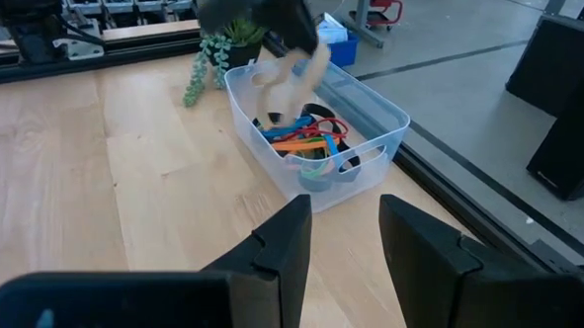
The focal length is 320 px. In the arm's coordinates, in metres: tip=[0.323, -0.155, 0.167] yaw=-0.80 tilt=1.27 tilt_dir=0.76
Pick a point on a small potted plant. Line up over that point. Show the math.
Small potted plant: pixel (230, 46)
Going straight down, the gripper lands: below the picture
Offset right in the picture: about -0.134 m
Offset up in the picture: about 0.410 m
Picture right, in the arm's axes = (cos(yaw), sin(yaw)) = (cos(-0.80), sin(-0.80)) = (0.697, -0.717)
Picture up, in the arm's axes = (-sin(yaw), cos(yaw)) = (0.717, 0.697)
Move = offset right * picture right + offset up * picture up = -0.134 * (0.697, -0.717) + 0.410 * (0.717, 0.697) = (0.201, 0.382) m
New position = tip + move = (0.323, -0.155) + (0.201, 0.382) = (0.524, 0.227) m
Length of the move = sqrt(0.201^2 + 0.382^2) = 0.432 m
Lined up already (within 0.02 m)? 0.432 >= 0.02, so no
